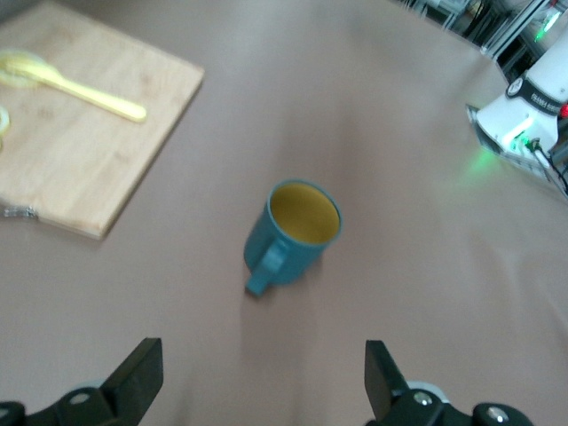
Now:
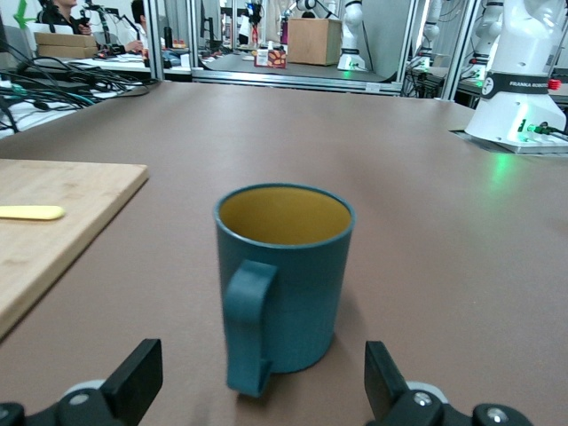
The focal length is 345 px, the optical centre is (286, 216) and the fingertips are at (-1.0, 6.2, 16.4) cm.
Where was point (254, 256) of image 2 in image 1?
[281, 237]
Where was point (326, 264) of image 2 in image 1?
[314, 253]
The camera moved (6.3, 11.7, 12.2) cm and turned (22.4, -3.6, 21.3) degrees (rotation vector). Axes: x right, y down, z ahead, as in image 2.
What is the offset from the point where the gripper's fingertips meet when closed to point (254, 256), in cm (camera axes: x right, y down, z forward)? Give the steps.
Same point in image 1: (281, 237)
Lens distortion: small
Corrected for the turn = (281, 237) rotated by (-22.4, 3.6, -21.3) degrees = (339, 376)
Parallax in y = 376 - 256 = 120 px
Pixels from centre = 376 - 216 = 160 px
Depth = (focal length × move down - pixels from centre × move ahead) / parallax = (345 × 11.7 - 160 × 12.2) / 120 = (4036.5 - 1952) / 120 = 2084.5 / 120 = 17.4 cm
Right of the camera = (x - centre x) × depth / focal length = (254 - 286) × 17.4 / 345 = -1.6 cm
Down from the camera = (y - centre y) × depth / focal length = (256 - 216) × 17.4 / 345 = 2.0 cm
Offset = (right, down, depth) - fingertips = (-1.6, 2.0, 17.4) - (-1.0, 6.2, 16.4) = (-0.6, -4.2, 1.0) cm
Between the fingers? no
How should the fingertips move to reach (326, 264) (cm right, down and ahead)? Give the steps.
Same point in image 1: (314, 253)
Lens distortion: small
Corrected for the turn = (314, 253) rotated by (-22.4, 3.6, -21.3) degrees = (381, 381)
Parallax in y = 381 - 264 = 117 px
Pixels from centre = 381 - 216 = 165 px
Depth = (focal length × move down - pixels from centre × move ahead) / parallax = (345 × 11.7 - 165 × 12.2) / 117 = (4036.5 - 2013) / 117 = 2023.5 / 117 = 17.3 cm
Right of the camera = (x - centre x) × depth / focal length = (326 - 286) × 17.3 / 345 = 2.0 cm
Down from the camera = (y - centre y) × depth / focal length = (264 - 216) × 17.3 / 345 = 2.4 cm
Offset = (right, down, depth) - fingertips = (2.0, 2.4, 17.3) - (-1.0, 6.2, 16.4) = (3.0, -3.8, 0.9) cm
Between the fingers? no
